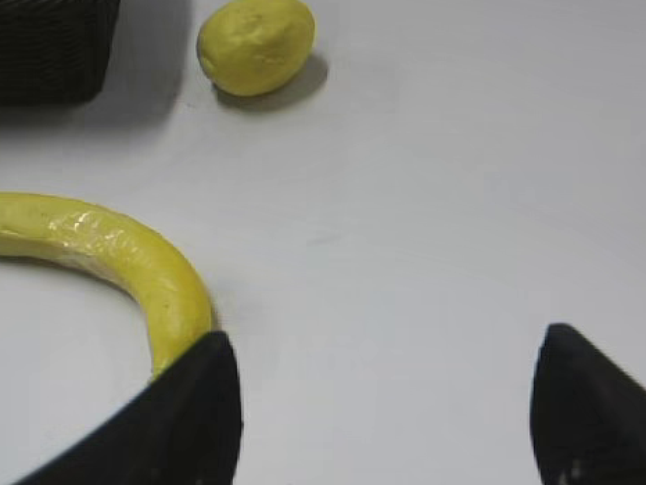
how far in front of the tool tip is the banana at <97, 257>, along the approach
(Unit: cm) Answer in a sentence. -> To be level with the banana at <97, 257>, the gripper must still advance 21.2 centimetres.
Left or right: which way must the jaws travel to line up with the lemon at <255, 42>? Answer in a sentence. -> Horizontally, the lemon at <255, 42> is offset from the gripper to the left.
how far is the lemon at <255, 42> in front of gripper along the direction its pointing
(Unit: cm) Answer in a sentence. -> The approach-axis offset between the TCP and the lemon at <255, 42> is 33.9 centimetres.
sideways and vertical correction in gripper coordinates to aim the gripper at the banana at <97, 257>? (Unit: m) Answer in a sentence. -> Aligning the claw with the banana at <97, 257> in the tool frame takes 0.143 metres to the left and 0.074 metres down.
